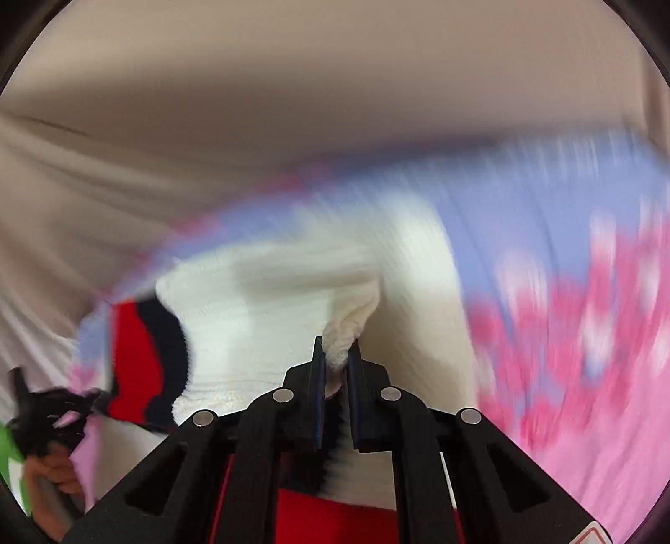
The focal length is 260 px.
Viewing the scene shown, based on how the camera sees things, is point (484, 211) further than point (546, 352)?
Yes

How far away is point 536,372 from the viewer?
115mm

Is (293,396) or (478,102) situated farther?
(478,102)

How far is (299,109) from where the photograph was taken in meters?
0.217

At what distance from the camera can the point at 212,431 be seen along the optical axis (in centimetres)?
5.2

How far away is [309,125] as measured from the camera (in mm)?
240

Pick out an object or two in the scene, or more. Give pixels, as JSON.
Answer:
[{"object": "sweater", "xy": [260, 301]}]

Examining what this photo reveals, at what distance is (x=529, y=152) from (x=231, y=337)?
360mm

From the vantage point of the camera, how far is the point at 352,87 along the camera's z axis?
19.2 centimetres

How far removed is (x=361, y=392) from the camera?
0.252 feet

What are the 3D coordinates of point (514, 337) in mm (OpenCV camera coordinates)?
(118, 41, 135)

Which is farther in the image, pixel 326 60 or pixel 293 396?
pixel 326 60

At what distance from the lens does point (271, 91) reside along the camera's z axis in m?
0.193

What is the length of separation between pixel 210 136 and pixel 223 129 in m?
0.019

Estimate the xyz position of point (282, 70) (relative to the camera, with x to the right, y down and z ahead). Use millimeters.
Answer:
(-48, -186, 169)

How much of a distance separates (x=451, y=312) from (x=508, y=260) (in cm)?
7.7

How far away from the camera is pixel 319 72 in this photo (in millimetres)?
175

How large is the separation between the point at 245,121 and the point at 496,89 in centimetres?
27.3
